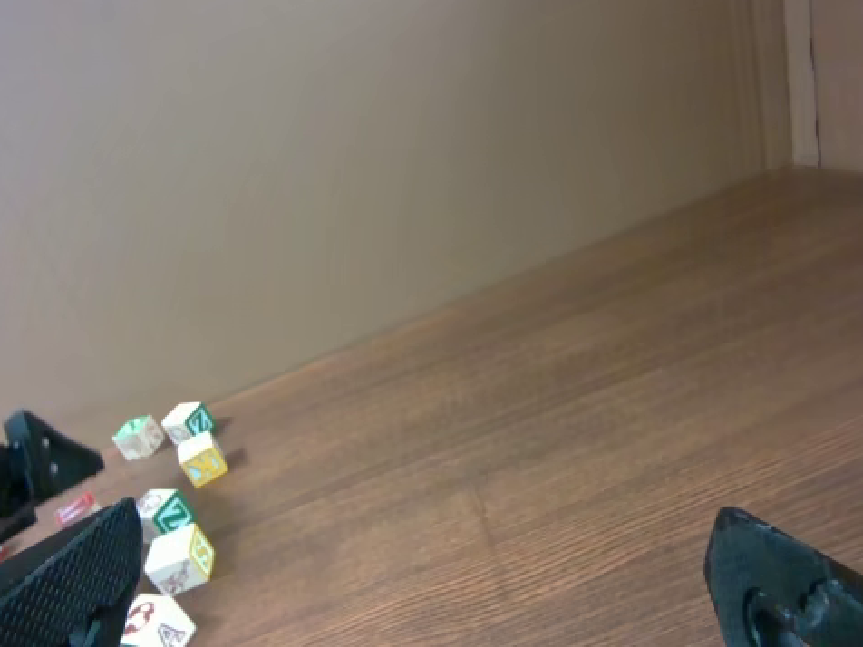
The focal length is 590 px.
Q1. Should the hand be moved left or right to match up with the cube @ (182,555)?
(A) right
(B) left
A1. B

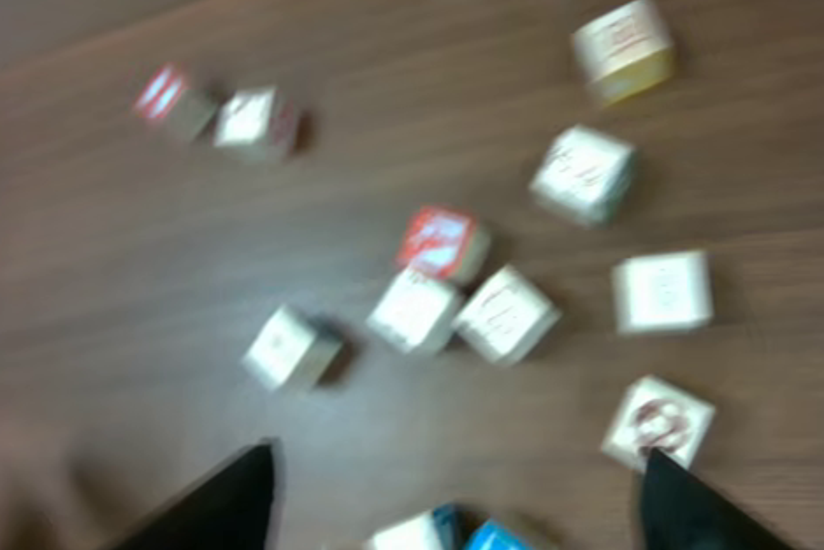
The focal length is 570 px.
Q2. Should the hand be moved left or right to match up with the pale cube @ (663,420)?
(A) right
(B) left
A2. A

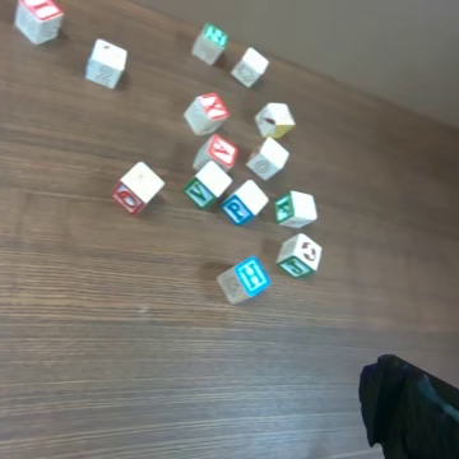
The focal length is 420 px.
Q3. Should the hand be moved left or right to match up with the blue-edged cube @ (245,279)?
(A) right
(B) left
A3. A

